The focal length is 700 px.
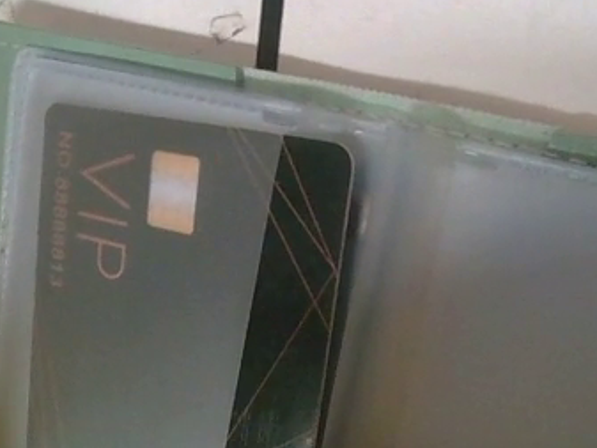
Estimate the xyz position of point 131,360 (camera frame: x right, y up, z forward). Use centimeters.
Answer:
(-2.7, -2.2, 11.3)

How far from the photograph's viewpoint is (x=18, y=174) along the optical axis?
0.126m

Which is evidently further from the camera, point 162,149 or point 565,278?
point 162,149

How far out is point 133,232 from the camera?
111 millimetres

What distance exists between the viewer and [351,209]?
9.3cm

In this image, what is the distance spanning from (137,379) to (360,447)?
3.9 cm

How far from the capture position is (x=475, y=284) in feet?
0.282

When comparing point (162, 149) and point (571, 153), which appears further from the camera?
point (162, 149)

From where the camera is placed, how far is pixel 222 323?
4.05 inches

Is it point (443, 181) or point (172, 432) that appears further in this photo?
point (172, 432)

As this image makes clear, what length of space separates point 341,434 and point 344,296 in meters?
0.020

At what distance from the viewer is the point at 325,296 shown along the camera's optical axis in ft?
0.311

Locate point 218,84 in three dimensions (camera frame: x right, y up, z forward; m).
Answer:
(-0.011, 0.020, 0.102)

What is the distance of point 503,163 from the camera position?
0.275 ft

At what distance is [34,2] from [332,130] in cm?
7.1

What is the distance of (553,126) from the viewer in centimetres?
8.2

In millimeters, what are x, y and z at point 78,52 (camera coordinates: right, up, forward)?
(-36, 28, 118)

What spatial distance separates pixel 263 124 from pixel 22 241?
0.184 feet

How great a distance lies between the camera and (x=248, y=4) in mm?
105

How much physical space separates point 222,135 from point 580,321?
5.4 cm

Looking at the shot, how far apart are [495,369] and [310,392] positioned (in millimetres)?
26
